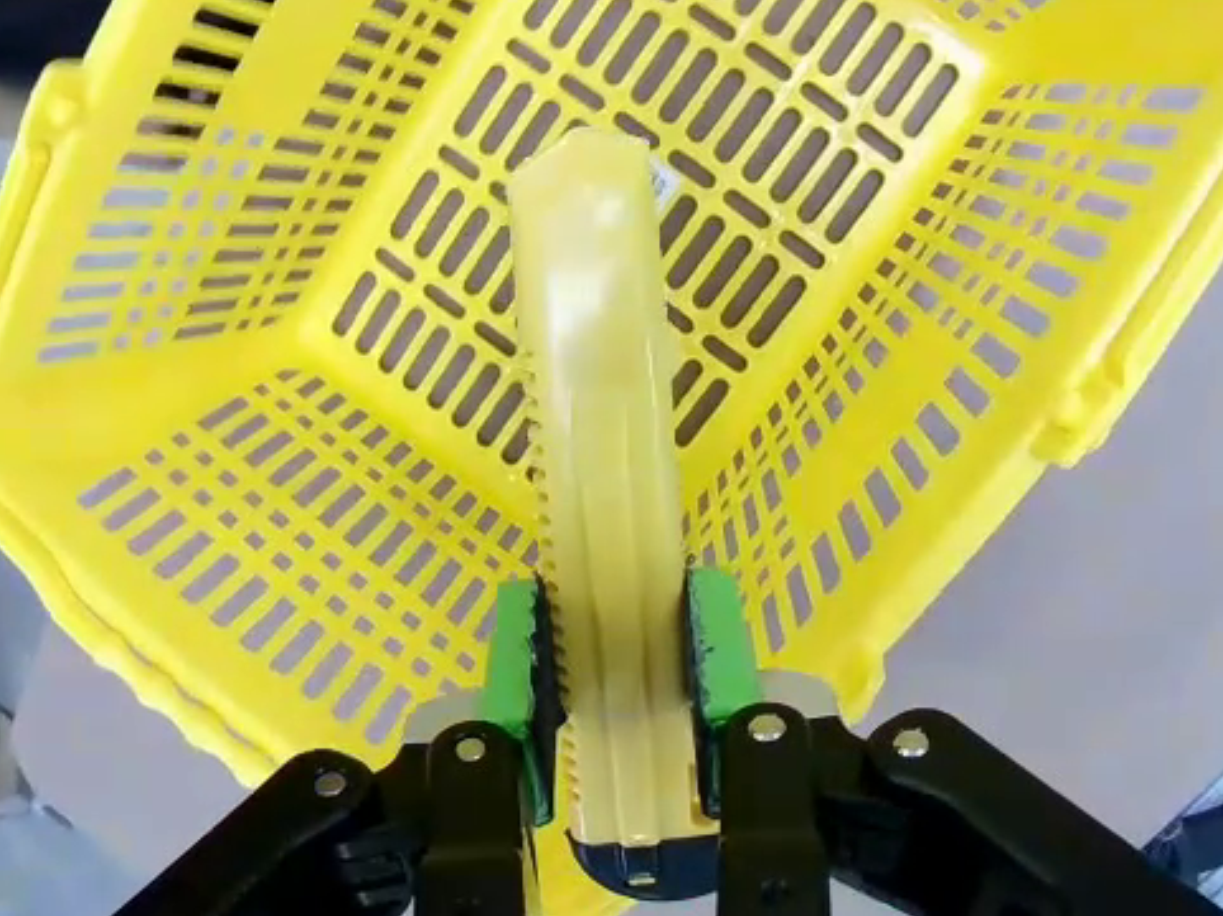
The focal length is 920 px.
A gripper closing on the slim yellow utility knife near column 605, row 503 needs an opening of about 0.8 in.
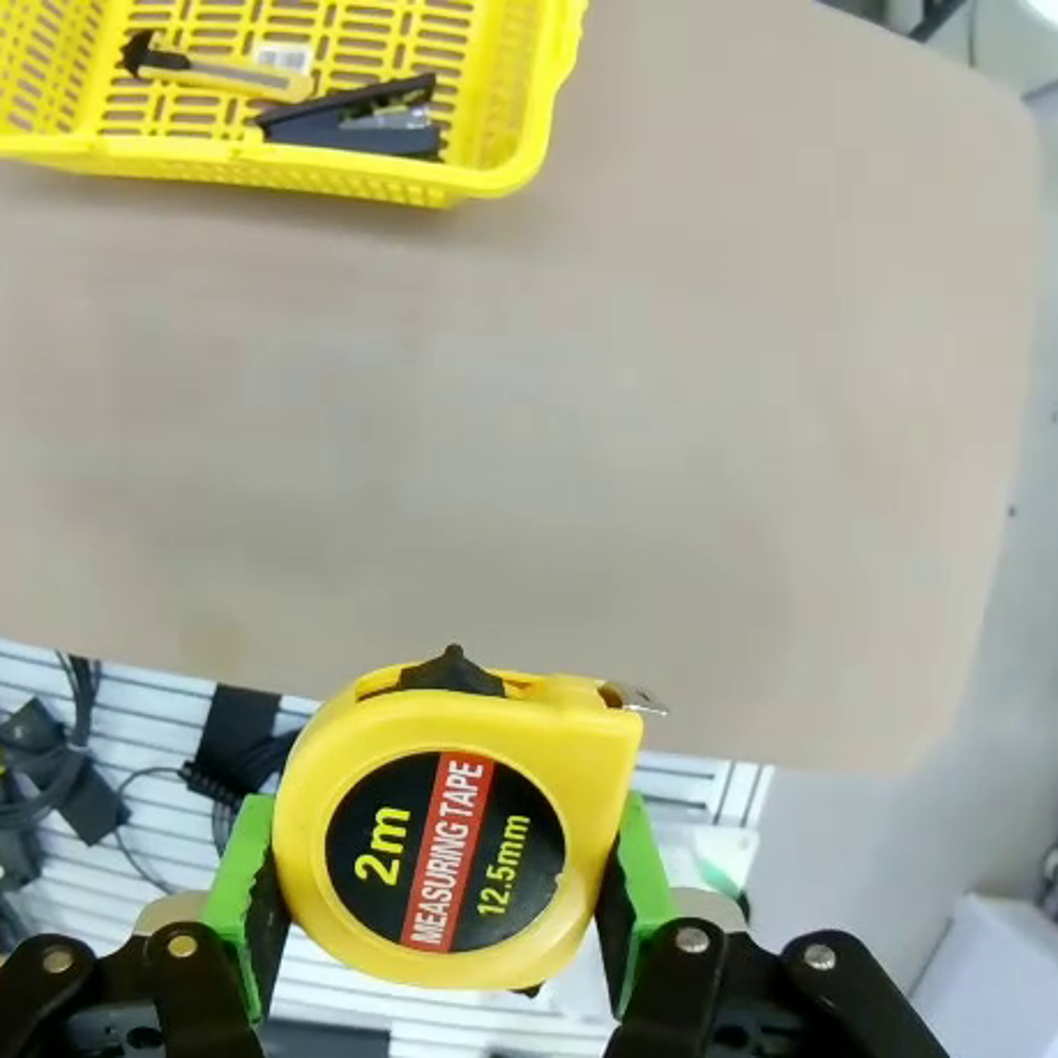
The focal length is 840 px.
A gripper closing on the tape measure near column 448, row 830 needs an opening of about 2.0 in.
